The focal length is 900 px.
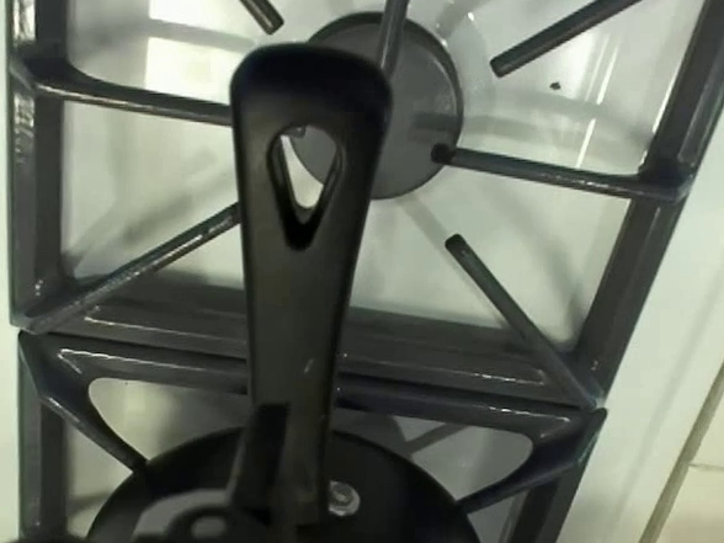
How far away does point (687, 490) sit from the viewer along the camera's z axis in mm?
430

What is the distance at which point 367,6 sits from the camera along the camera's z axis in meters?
0.351

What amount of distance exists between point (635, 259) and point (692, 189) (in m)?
0.036

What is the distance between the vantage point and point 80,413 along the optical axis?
37.8 cm

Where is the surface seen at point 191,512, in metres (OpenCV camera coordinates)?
(-0.022, 0.031, 0.115)

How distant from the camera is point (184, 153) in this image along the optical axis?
0.367m

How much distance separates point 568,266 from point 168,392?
19.2 centimetres

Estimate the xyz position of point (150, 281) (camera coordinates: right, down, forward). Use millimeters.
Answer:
(-91, 5, 392)

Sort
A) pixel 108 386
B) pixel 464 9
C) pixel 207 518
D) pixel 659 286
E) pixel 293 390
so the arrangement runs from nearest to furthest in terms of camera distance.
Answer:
pixel 207 518
pixel 293 390
pixel 464 9
pixel 659 286
pixel 108 386

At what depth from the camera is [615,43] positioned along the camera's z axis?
350mm

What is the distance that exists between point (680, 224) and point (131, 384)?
0.823 ft

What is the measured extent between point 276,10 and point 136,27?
0.054 m

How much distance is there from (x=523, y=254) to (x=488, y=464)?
4.56 inches

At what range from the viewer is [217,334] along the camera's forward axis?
385 mm

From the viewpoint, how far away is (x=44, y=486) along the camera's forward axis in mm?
417

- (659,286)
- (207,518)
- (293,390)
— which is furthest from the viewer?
(659,286)

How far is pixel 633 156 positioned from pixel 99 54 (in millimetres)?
215

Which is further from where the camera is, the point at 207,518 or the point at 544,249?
the point at 544,249

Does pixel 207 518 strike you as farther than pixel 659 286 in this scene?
No

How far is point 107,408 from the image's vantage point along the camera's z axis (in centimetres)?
41.9

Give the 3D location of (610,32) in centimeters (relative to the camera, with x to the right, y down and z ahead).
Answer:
(9.4, -9.0, 34.8)

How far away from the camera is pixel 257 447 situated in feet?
0.453

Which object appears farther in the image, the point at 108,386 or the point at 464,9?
the point at 108,386
